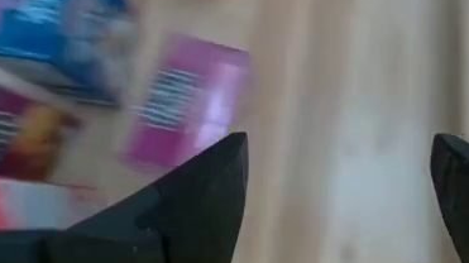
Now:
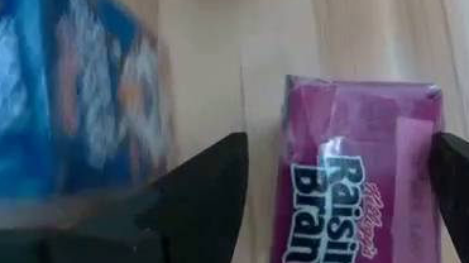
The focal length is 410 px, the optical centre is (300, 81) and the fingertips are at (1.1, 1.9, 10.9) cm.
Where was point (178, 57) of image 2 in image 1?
[154, 33]
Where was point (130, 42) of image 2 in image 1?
[119, 9]
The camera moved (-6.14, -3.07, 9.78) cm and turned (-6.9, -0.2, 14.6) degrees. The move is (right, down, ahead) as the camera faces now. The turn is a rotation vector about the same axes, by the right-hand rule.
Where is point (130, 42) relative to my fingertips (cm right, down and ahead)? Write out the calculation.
In image 1: (119, 9)
Lens distortion: small
Corrected for the turn = (119, 9) rotated by (6.9, 0.2, -14.6) degrees = (98, 7)
Disparity in y = 7 - 42 = -35 px
Pixels from centre = 7 - 81 = -74 px
Depth = (focal length × move down - pixels from centre × move ahead) / disparity = (410 × (-3.07) - (-74) × 9.78) / (-35) = (-1258.7 - (-723.72)) / (-35) = -534.98 / (-35) = 15.3 cm
Right of the camera = (x - centre x) × depth / focal length = (130 - 300) × 15.3 / 410 = -6.3 cm
Down from the camera = (y - centre y) × depth / focal length = (42 - 81) × 15.3 / 410 = -1.5 cm
Offset = (right, down, depth) - fingertips = (-6.3, -1.5, 15.3) - (1.1, 1.9, 10.9) = (-7.4, -3.4, 4.4) cm
Between the fingers? no
